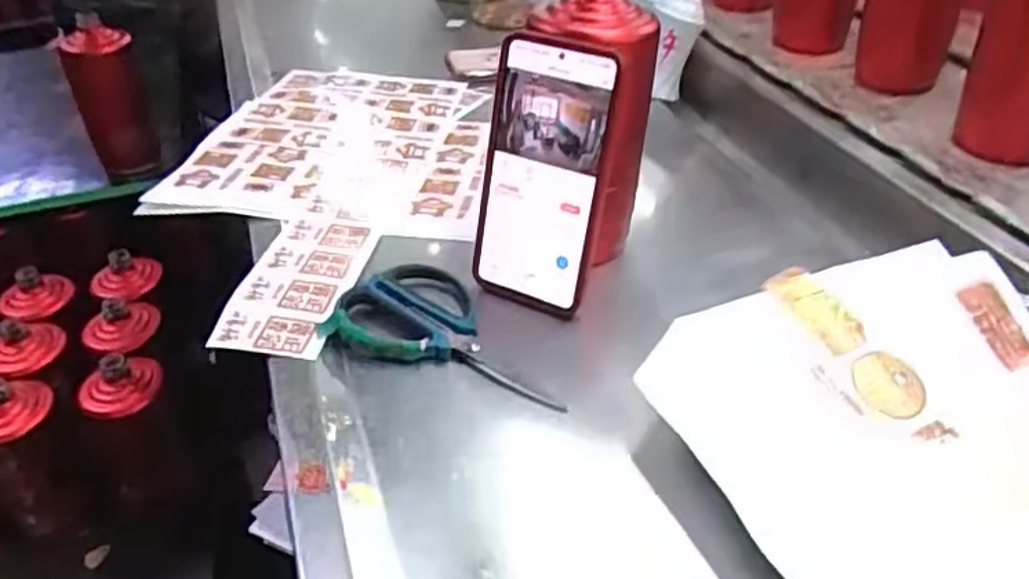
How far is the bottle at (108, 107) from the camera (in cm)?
100.6
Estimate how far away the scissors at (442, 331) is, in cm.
50.2
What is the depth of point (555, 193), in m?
0.503
